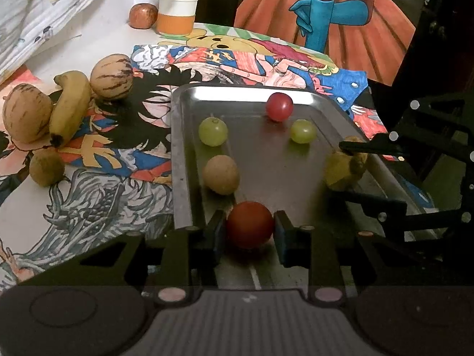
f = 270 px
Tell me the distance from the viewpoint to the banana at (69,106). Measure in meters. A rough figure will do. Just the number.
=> 0.19
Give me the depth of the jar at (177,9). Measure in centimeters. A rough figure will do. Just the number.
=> 45
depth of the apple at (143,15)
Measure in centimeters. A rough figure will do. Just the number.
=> 48
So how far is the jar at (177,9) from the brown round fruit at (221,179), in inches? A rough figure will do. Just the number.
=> 16
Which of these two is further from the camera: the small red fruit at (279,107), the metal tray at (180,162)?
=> small red fruit
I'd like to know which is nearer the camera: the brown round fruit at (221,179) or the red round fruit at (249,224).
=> red round fruit
